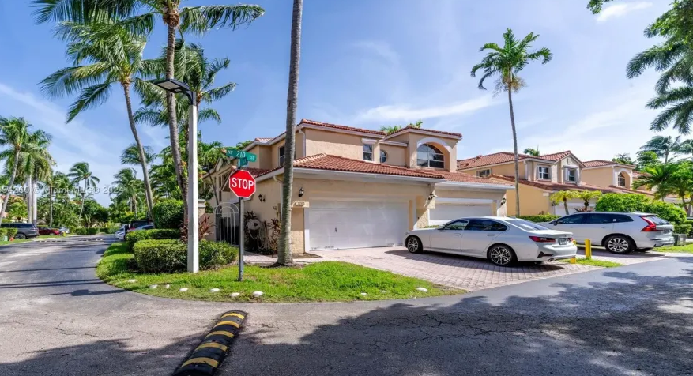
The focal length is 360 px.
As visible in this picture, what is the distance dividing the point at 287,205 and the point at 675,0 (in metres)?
10.2

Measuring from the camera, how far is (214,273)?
8466 mm

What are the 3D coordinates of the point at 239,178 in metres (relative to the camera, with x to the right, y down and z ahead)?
(-2.31, -0.19, 7.69)

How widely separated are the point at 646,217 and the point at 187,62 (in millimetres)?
18035

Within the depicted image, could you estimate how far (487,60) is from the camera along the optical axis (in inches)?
838

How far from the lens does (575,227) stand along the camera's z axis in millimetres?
14046

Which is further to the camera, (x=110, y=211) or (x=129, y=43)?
(x=110, y=211)

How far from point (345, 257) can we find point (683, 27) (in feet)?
33.3

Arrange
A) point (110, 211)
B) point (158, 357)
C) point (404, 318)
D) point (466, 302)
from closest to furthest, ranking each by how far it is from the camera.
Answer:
point (158, 357), point (404, 318), point (466, 302), point (110, 211)

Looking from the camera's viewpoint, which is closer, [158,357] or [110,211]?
[158,357]

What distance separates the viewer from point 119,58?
45.5 feet

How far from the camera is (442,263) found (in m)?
10.6

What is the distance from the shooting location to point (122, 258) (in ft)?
37.6

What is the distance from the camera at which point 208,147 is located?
84.5ft

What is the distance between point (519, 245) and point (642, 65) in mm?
23735

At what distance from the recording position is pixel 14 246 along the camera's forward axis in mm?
21718

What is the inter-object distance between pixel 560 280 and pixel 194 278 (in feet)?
27.0

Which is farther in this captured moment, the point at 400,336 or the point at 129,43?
the point at 129,43

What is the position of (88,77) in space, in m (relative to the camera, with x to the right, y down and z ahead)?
(-11.89, -5.12, 16.37)

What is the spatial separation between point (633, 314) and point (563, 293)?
4.80 ft

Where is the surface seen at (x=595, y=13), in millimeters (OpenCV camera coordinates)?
(6168, -4333, 8867)

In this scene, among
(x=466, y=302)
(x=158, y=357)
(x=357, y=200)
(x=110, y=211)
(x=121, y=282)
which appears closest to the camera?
(x=158, y=357)

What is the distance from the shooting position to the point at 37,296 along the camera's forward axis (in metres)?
6.94
